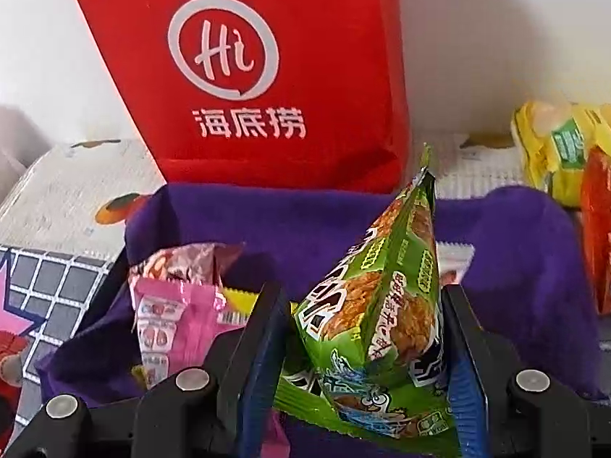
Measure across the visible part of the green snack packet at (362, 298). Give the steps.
True span: about 3.2 cm
Edges: (300, 304), (438, 293)
Apparent span = sqrt((438 - 300)^2 + (304 - 293)^2) = 138 px
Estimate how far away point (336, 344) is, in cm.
8.4
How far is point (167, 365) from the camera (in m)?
0.205
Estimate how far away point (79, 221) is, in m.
0.398
